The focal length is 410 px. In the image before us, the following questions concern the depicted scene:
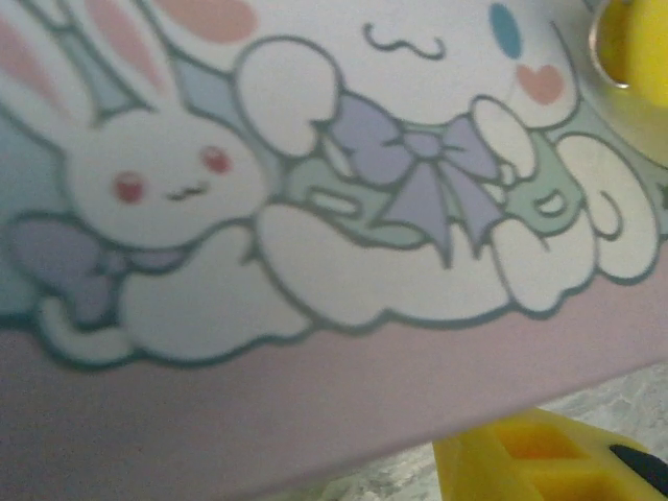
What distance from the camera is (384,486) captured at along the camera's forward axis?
0.109 m

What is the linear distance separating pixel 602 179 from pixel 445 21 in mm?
31

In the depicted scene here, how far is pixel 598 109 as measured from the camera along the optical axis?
61 millimetres

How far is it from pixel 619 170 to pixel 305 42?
49 mm

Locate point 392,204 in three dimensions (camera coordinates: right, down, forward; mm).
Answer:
(6, -5, 43)

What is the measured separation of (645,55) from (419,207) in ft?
0.127

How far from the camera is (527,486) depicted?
51 mm

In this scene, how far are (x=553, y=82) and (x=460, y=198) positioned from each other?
0.027m

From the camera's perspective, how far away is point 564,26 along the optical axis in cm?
6.1

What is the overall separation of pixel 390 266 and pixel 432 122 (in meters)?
0.018

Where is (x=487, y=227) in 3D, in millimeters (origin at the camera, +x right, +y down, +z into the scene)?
(17, -3, 47)

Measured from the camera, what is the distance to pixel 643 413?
0.534 feet

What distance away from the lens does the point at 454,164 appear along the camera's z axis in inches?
1.86

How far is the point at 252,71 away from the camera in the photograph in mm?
41

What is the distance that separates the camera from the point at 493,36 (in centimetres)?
5.4

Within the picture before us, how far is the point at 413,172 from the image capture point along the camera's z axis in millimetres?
45

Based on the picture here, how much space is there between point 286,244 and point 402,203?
0.013 m

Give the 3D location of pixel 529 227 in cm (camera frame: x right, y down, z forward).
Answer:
(2.3, -0.3, 5.0)
